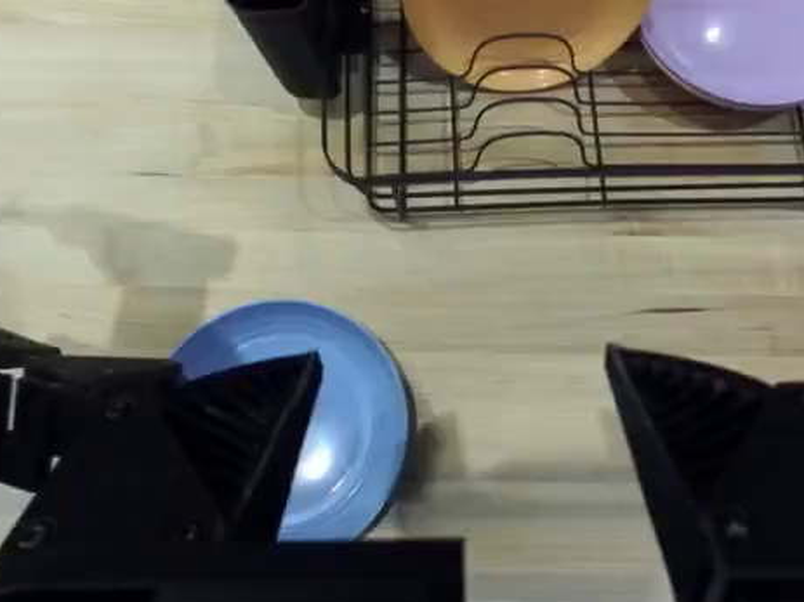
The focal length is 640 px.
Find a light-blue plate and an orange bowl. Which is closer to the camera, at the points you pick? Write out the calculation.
Light-blue plate: at (355, 443), depth ≈ 43.5 cm
Orange bowl: at (502, 42), depth ≈ 47.9 cm
Comparison: 43.5 < 47.9
Closer: light-blue plate
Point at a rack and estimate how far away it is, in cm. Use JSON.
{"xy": [610, 141], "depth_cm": 50.2}
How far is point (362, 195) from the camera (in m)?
0.490
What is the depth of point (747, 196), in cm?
49.0
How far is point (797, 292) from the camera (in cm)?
47.1
